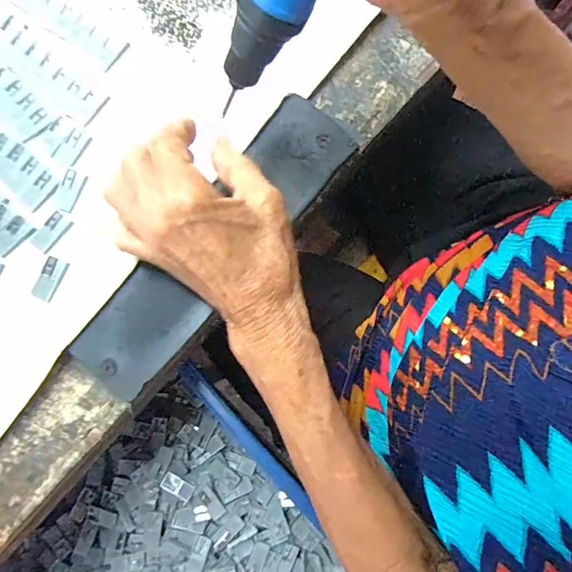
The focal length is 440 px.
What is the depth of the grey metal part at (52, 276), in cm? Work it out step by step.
Endpoints: (60, 259), (40, 299)
Real size ≈ 2.8 cm
Size in pixels = sqrt((60 - 40)^2 + (299 - 259)^2) = 45 px
Distance from the camera = focal length * real size / size in pixels = 440 * 2.8 / 45 = 27.4 cm
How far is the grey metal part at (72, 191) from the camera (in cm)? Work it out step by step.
Endpoints: (77, 173), (59, 209)
Real size ≈ 2.6 cm
Size in pixels = sqrt((77 - 59)^2 + (209 - 173)^2) = 40 px
Distance from the camera = focal length * real size / size in pixels = 440 * 2.6 / 40 = 28.6 cm
